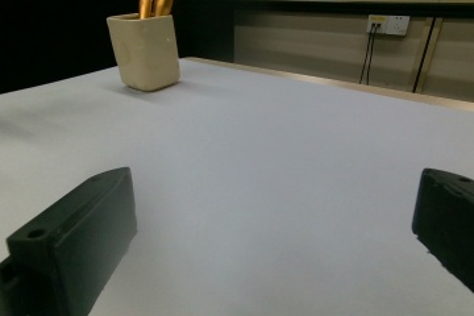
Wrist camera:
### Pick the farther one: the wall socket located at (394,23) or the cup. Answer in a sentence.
The wall socket sits farther back.

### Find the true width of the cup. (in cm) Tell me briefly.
Something like 9.7 centimetres.

